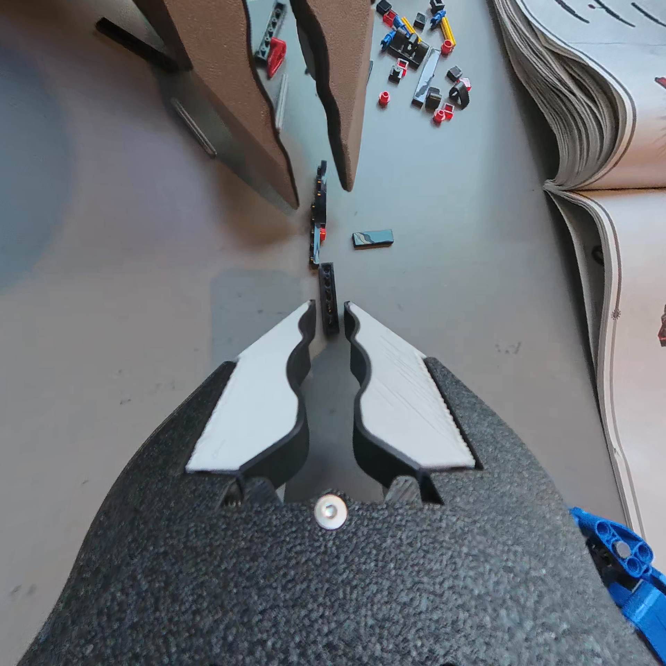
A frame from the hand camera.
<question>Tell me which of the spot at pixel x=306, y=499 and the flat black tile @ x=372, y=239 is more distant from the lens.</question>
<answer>flat black tile @ x=372, y=239</answer>
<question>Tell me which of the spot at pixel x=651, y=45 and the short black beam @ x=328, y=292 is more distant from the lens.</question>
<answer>spot at pixel x=651, y=45</answer>
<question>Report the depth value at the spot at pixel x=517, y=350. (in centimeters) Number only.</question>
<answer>16.9</answer>
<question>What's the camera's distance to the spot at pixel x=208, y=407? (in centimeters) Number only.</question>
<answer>7.7</answer>
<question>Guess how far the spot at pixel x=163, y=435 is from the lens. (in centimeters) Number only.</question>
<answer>6.9</answer>
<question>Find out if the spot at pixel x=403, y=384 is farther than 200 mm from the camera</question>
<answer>Nope.</answer>
